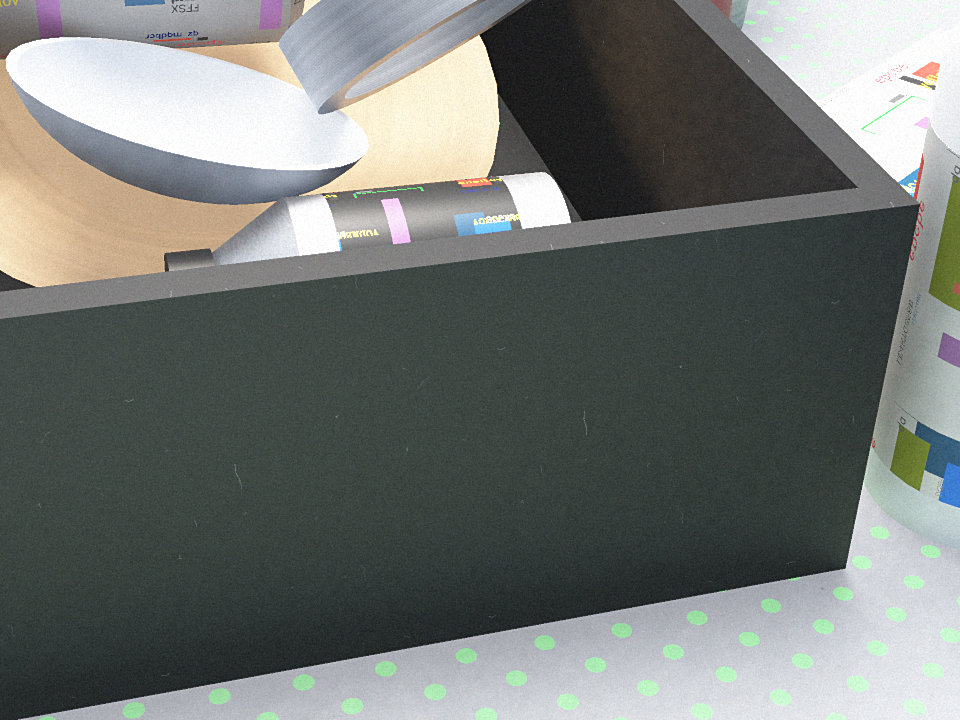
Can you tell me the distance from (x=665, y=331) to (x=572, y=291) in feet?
0.10

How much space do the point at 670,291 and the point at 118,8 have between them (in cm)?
22.9

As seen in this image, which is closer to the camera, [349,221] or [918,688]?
[918,688]

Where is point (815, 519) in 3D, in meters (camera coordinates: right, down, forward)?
(0.094, 0.045, 0.439)

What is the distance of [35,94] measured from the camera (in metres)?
0.45

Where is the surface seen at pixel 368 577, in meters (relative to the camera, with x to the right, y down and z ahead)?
(-0.029, 0.056, 0.406)

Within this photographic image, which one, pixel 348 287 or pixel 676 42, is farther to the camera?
pixel 676 42

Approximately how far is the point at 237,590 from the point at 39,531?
5.3cm

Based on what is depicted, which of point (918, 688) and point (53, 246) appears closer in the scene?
point (918, 688)

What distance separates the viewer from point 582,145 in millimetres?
600

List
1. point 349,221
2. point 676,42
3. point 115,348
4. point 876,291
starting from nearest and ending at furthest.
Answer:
point 115,348
point 876,291
point 349,221
point 676,42

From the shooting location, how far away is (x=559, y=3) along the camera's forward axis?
1.981 feet

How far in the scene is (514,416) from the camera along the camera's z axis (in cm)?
38.9

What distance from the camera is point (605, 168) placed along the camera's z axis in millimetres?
578

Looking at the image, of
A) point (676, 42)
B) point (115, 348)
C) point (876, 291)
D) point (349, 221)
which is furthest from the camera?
point (676, 42)

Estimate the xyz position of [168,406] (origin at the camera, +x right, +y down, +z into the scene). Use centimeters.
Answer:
(-7.1, 1.1, 36.0)

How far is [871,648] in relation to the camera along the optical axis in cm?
42.8

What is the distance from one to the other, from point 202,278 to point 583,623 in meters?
0.15

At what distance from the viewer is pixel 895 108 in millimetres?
709

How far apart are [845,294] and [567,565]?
0.338ft

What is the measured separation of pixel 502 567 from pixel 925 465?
0.430 feet

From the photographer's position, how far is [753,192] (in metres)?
0.45

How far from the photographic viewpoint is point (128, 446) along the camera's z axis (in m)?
0.36
